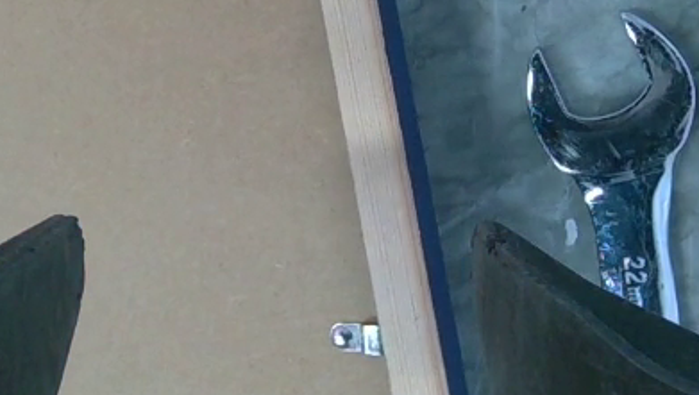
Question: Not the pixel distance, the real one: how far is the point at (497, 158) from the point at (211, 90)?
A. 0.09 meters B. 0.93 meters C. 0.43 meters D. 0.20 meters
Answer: A.

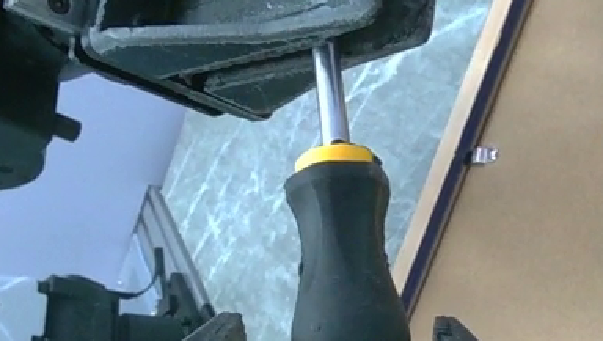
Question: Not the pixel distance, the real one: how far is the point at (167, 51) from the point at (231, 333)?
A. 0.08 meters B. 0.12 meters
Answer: A.

